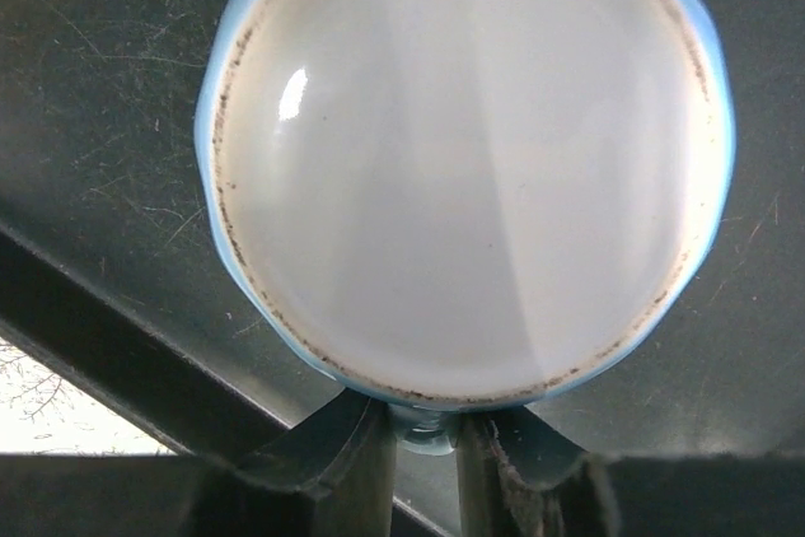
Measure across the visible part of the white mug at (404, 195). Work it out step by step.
Real span ≈ 7.5 cm
Opposite edges: (206, 195), (725, 195)
Span in the image = 725 - 206 = 519 px
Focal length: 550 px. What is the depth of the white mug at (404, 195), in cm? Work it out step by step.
Depth = focal length × real span / span in the image = 550 × 7.5 / 519 = 7.9 cm
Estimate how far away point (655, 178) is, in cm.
7.5
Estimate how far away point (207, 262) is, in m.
0.18
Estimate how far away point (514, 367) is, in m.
0.09
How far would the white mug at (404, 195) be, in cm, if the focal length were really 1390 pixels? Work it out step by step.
Depth = focal length × real span / span in the image = 1390 × 7.5 / 519 = 20.1 cm
